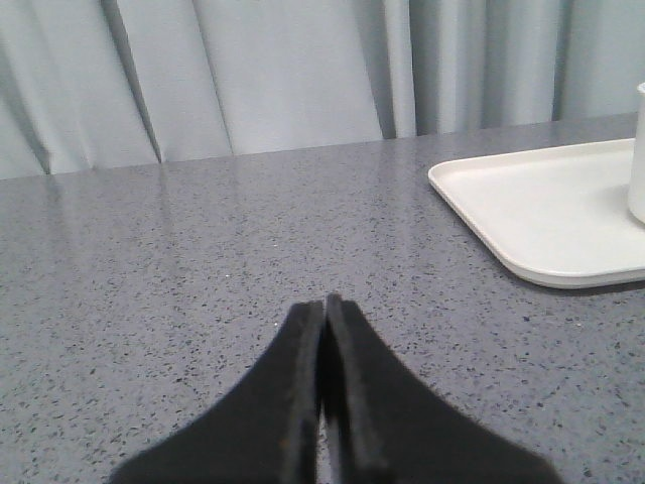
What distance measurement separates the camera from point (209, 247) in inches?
14.44

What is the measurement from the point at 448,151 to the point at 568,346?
0.329 m

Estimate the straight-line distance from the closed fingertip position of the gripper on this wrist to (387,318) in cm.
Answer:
15.3

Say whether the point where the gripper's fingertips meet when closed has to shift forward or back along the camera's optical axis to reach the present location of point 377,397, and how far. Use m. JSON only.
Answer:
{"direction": "back", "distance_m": 0.045}

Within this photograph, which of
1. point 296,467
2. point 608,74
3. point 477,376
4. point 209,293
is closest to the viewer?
point 296,467

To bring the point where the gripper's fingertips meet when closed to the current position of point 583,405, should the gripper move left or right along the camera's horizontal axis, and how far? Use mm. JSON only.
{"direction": "right", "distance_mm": 103}

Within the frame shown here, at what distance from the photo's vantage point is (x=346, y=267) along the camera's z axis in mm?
319

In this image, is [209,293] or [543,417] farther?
[209,293]

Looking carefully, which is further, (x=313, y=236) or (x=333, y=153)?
(x=333, y=153)

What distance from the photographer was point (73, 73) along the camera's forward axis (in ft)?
1.747

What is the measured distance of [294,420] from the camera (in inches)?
2.55

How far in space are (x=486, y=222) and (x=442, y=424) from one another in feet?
1.025

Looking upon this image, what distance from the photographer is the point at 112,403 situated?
22.6 cm

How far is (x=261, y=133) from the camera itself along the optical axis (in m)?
0.579

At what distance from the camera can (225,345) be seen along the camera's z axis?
257 millimetres

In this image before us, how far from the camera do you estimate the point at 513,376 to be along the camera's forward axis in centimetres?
21.7

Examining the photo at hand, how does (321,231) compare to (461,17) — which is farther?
(461,17)

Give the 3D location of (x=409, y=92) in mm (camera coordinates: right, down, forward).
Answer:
(98, -147, 566)

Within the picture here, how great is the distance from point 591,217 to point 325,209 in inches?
7.74

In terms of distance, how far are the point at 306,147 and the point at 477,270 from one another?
0.332 metres

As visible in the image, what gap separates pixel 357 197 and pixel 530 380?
24.2 cm

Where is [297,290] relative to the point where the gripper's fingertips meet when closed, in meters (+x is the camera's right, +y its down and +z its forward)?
(-0.015, 0.009, 0.182)

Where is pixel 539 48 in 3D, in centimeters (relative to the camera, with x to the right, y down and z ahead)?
(24.1, -19.3, 56.0)

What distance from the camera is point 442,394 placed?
0.212m

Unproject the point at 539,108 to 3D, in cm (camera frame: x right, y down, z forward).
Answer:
(25.8, -13.5, 59.7)

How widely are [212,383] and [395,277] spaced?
125 mm

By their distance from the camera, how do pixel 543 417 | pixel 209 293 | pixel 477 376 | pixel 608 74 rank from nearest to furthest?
1. pixel 543 417
2. pixel 477 376
3. pixel 209 293
4. pixel 608 74
